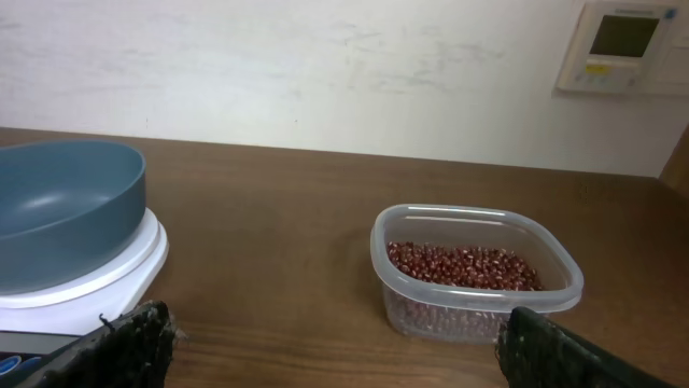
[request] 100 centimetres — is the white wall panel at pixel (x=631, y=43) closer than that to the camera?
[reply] Yes.
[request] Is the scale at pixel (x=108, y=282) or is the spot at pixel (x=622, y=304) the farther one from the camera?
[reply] spot at pixel (x=622, y=304)
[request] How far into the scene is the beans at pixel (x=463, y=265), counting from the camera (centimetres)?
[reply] 31.3
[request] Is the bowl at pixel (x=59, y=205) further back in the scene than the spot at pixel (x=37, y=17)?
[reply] No.
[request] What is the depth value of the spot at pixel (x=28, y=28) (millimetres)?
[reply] 552
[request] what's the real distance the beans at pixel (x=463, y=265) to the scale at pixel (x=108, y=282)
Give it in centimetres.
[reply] 30.2
